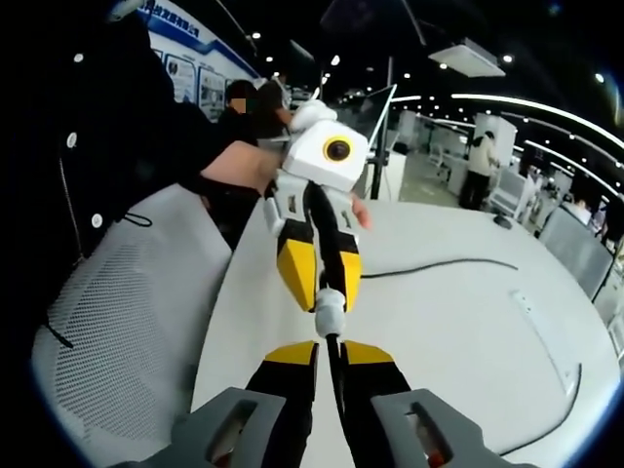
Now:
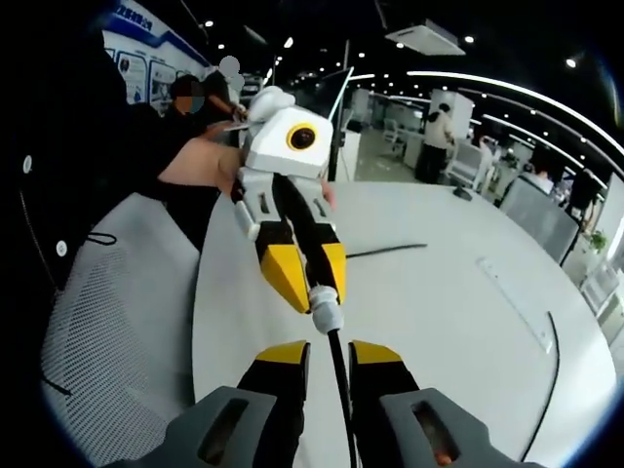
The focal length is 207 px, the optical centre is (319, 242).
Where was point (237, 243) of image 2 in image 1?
[267, 246]
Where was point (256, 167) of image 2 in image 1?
[292, 171]
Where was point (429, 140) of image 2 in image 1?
[473, 167]
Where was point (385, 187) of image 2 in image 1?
[425, 209]
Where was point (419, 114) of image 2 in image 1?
[464, 139]
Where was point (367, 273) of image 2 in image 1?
[394, 291]
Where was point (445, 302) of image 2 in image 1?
[470, 330]
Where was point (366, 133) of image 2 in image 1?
[411, 156]
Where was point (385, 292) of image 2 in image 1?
[410, 312]
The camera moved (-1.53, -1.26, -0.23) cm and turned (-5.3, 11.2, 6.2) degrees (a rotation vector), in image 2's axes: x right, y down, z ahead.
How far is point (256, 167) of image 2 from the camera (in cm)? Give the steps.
Same point in image 1: (292, 171)
Lens distortion: too large to triangulate
Depth by eye ≈ 17.9 cm
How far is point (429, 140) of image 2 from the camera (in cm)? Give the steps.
Same point in image 1: (473, 167)
Lens distortion: too large to triangulate
Depth by eye ≈ 264.2 cm
